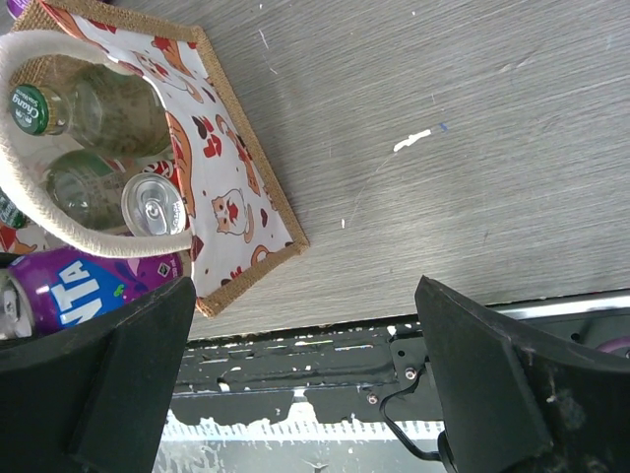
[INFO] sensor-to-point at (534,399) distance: 2.8 in
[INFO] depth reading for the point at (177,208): 10.2 in
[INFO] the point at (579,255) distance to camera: 11.7 in
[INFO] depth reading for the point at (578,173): 11.1 in
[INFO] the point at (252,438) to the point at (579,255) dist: 15.3 in
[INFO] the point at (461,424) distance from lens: 4.2 in
